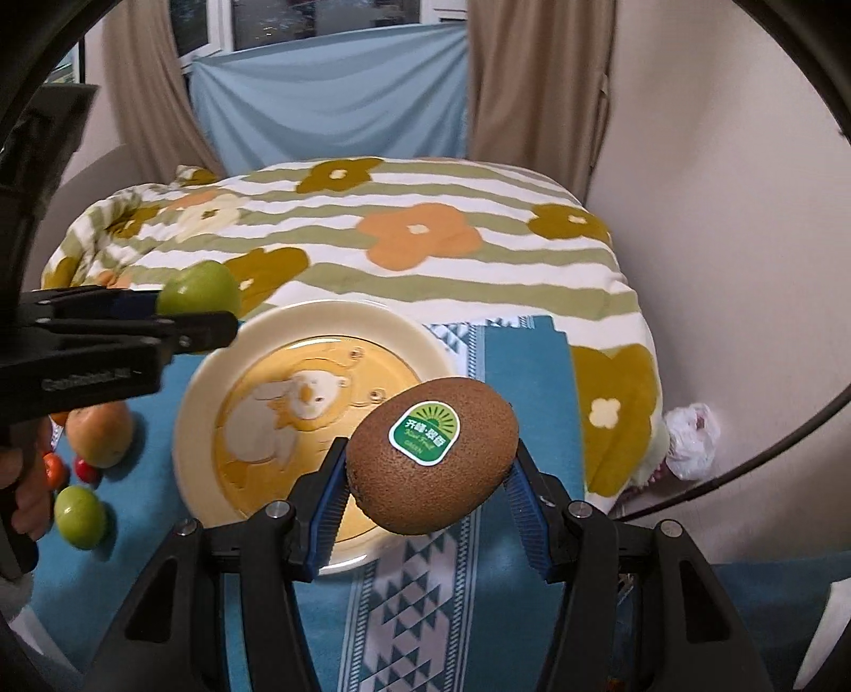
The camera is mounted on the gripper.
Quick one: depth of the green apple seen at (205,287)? 5.4 in.
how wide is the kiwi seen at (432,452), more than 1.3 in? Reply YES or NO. YES.
